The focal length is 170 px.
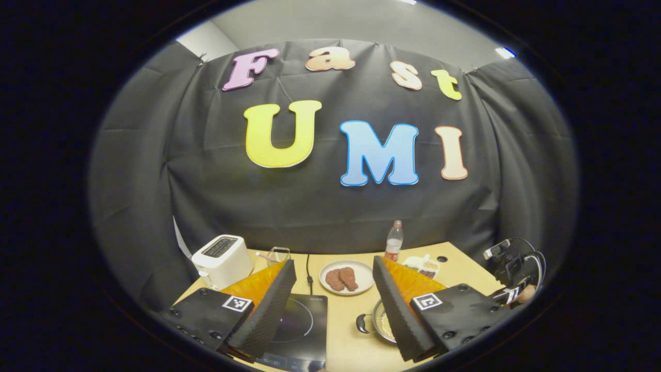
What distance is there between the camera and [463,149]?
2.204ft

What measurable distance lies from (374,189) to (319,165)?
266 mm

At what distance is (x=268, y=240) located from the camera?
73.0 centimetres

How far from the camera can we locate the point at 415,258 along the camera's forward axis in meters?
0.590

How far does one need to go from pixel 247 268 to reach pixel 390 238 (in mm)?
593

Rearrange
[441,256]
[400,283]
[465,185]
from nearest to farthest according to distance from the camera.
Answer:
[400,283] < [441,256] < [465,185]

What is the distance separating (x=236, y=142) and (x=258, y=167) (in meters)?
0.183

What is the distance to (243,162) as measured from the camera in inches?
26.16

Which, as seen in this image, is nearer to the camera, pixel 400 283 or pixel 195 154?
pixel 400 283

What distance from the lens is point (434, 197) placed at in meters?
0.702

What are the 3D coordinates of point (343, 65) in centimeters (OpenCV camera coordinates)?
(7.7, -74.0, 64.8)

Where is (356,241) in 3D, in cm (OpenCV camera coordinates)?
(12.7, 28.8, 74.1)

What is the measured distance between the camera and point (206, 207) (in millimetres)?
679

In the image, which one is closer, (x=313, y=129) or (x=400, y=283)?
(x=400, y=283)

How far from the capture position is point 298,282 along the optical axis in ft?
1.718

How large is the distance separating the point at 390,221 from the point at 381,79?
81.7cm

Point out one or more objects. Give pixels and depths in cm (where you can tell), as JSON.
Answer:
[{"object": "cooktop", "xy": [304, 323]}, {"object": "pot", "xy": [380, 325]}, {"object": "toaster", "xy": [222, 260], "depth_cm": 39.8}]

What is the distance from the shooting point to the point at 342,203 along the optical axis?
717 mm
